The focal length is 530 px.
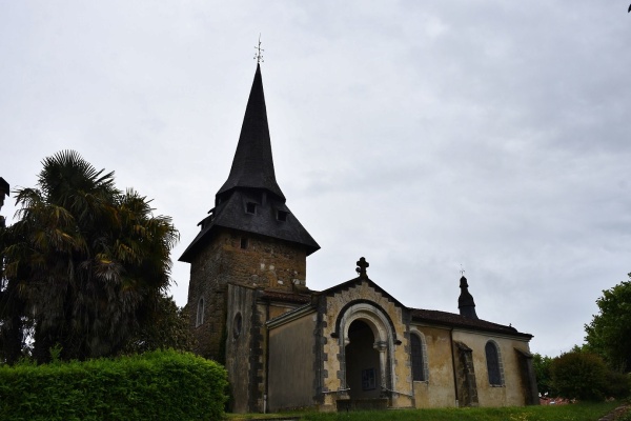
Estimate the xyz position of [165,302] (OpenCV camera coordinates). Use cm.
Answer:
(-555, 341, 1972)

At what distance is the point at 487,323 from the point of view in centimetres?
2933

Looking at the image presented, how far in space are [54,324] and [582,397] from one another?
18558mm

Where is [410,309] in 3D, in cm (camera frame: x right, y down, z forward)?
(385, 402, 2156)

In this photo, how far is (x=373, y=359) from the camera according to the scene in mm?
21656

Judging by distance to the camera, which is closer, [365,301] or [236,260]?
[365,301]

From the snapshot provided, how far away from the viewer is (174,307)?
2534cm

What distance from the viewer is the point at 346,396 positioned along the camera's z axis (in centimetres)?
1816

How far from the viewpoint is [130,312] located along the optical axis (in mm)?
16062

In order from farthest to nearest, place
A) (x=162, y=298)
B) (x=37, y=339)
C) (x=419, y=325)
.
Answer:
(x=419, y=325)
(x=162, y=298)
(x=37, y=339)

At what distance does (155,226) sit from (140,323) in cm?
323

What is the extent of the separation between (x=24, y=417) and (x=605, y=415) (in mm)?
16793

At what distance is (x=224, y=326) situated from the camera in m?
26.0

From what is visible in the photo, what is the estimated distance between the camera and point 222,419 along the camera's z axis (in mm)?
14094

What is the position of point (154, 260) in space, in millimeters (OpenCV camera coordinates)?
(-5306, 1642, 17516)

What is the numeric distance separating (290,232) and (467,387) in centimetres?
1270

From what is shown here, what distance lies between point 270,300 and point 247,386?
12.1 ft

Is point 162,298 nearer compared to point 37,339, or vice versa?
point 37,339

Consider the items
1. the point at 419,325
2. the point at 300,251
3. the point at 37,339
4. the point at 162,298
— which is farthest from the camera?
the point at 300,251

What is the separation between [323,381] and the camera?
18.0 m

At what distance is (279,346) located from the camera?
21703mm

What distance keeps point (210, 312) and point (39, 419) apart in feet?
52.0

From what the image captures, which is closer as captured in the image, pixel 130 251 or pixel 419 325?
pixel 130 251
